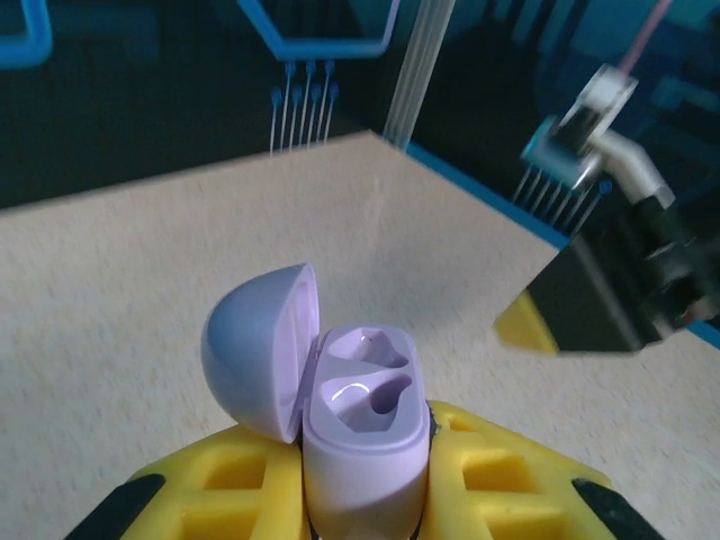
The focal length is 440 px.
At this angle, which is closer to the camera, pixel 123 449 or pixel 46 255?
pixel 123 449

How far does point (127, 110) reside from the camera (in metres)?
0.469

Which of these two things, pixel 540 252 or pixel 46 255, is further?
pixel 540 252

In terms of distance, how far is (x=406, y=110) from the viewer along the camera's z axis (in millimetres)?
791

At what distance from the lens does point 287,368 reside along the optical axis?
69 mm

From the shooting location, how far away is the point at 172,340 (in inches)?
14.55

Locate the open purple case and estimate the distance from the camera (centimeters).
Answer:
(360, 411), 7.6 centimeters

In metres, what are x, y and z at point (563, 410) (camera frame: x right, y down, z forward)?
(0.191, 0.133, 0.410)

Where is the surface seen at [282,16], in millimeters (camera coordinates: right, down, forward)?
(-95, -313, 538)

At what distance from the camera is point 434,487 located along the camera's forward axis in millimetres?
61

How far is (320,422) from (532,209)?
0.722m

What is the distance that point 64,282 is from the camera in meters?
0.387

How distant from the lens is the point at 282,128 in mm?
643

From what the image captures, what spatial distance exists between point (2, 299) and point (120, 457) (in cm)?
18.3

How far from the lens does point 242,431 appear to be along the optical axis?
0.074m

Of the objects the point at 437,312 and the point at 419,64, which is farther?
the point at 419,64

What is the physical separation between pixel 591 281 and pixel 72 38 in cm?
47.3

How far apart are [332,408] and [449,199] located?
634mm
